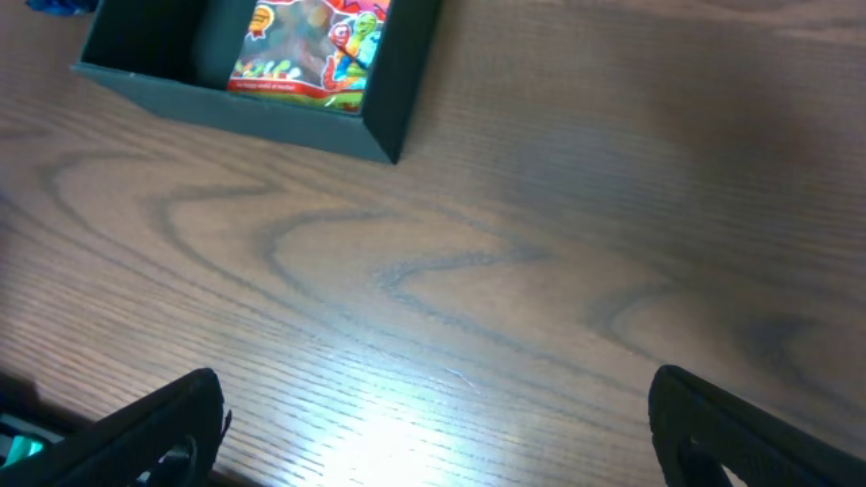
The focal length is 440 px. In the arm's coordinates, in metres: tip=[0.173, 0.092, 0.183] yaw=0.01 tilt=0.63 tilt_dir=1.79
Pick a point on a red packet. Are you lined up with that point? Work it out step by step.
Red packet: at (311, 42)
Spot straight below the gripper: (475, 350)
Error right in the picture ≈ -0.113 m
Error up in the picture ≈ 0.216 m
Picture right, in the arm's axes = (cos(yaw), sin(yaw)) = (cos(0.01), sin(0.01)) = (1.000, 0.010)
Picture up, in the arm's axes = (-sin(yaw), cos(yaw)) = (-0.010, 1.000)
Move = error right × picture right + error up × picture up = -0.113 × (1.000, 0.010) + 0.216 × (-0.010, 1.000) = (-0.115, 0.215) m
New position = tip + move = (0.173, 0.092) + (-0.115, 0.215) = (0.058, 0.307) m
Length of the move = √((-0.115)² + 0.215²) = 0.244 m
Lined up (within 0.02 m)? 0.244 ≥ 0.02, so no
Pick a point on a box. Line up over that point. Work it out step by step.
Box: at (160, 52)
Spot straight below the gripper: (475, 350)
Error right in the picture ≈ -0.229 m
Error up in the picture ≈ 0.215 m
Picture right, in the arm's axes = (cos(yaw), sin(yaw)) = (cos(0.01), sin(0.01)) = (1.000, 0.010)
Picture up, in the arm's axes = (-sin(yaw), cos(yaw)) = (-0.010, 1.000)
Move = error right × picture right + error up × picture up = -0.229 × (1.000, 0.010) + 0.215 × (-0.010, 1.000) = (-0.231, 0.213) m
New position = tip + move = (0.173, 0.092) + (-0.231, 0.213) = (-0.058, 0.305) m
Length of the move = √((-0.231)² + 0.213²) = 0.314 m
Already lined up (within 0.02 m)? 0.314 ≥ 0.02, so no
